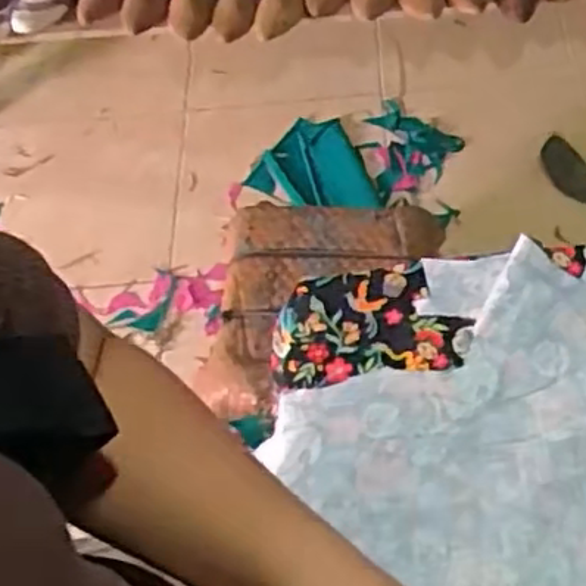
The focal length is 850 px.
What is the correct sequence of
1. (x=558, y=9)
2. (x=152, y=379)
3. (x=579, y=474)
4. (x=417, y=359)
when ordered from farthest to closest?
(x=558, y=9) → (x=417, y=359) → (x=579, y=474) → (x=152, y=379)

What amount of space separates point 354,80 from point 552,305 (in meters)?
1.149

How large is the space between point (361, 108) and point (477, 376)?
1.123 m

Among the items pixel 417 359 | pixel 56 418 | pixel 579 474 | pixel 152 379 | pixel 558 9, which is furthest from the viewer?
pixel 558 9

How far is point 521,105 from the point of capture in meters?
1.569

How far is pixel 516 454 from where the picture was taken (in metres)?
0.571

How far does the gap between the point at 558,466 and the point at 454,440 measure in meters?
0.072

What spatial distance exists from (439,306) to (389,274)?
0.047 meters

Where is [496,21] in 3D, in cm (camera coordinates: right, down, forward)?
(42.7, -57.2, 169.8)

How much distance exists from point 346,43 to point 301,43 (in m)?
0.096

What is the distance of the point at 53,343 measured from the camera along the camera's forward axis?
310 millimetres

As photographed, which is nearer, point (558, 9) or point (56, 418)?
point (56, 418)

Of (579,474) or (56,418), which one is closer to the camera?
(56,418)

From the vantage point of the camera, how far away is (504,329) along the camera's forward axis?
61.1 cm

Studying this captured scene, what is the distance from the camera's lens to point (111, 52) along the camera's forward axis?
1.775 m

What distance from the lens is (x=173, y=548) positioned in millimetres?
350

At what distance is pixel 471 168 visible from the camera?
60.08 inches

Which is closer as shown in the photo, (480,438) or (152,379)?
(152,379)

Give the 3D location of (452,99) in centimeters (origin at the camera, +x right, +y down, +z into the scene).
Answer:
(31.3, -38.0, 161.1)

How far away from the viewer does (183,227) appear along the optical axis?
1.532m

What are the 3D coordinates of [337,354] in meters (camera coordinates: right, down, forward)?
(0.035, 0.044, 0.631)

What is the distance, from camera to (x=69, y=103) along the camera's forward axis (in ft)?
5.724

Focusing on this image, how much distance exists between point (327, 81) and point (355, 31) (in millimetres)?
146
